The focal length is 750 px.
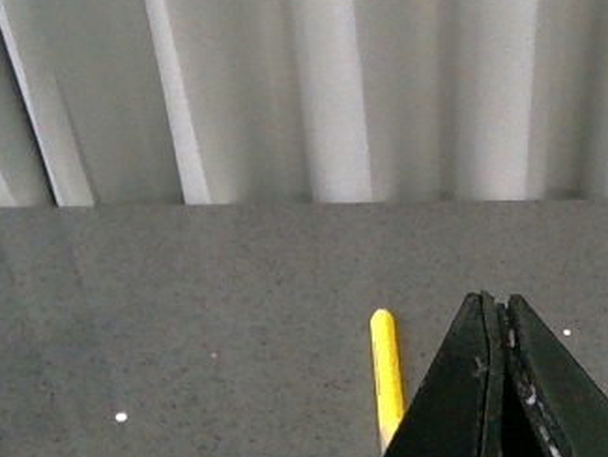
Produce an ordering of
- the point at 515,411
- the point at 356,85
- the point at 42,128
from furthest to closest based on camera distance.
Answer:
the point at 42,128 → the point at 356,85 → the point at 515,411

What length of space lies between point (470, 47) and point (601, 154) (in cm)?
16.7

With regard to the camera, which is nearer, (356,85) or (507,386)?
(507,386)

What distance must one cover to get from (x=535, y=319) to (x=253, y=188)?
63.4 cm

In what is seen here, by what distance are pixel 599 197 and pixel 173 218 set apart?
391mm

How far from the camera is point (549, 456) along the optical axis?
0.071 m

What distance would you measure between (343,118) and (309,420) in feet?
0.871

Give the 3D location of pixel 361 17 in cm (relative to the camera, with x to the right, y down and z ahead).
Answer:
(4.4, -16.4, 56.7)

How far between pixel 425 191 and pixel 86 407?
363 mm

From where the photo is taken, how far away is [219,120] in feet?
2.136

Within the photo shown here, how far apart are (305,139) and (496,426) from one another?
620 millimetres

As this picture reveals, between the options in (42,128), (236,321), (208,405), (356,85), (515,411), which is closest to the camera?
(515,411)

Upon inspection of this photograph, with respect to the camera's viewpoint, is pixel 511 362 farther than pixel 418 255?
No

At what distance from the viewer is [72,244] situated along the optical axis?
0.657m

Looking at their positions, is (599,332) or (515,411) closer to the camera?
(515,411)

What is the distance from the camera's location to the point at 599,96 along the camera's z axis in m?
0.628

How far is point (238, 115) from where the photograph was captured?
66.5 centimetres

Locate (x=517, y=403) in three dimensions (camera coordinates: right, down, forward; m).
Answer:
(0.023, 0.019, 0.081)

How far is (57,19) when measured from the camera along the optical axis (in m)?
0.611

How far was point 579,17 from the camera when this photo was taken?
0.588 meters

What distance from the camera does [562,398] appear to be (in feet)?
0.247

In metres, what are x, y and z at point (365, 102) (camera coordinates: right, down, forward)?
(0.051, -0.104, 0.609)

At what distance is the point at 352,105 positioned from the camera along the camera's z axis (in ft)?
2.018
